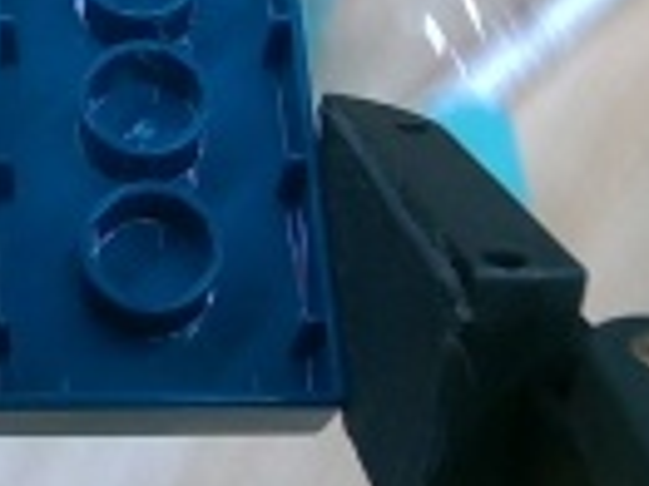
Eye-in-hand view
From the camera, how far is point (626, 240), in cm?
27 cm

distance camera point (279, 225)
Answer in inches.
4 in

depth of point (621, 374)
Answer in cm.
8 cm

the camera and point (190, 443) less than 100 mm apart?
No

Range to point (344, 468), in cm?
23 cm

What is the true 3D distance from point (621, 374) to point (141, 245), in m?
0.05 m

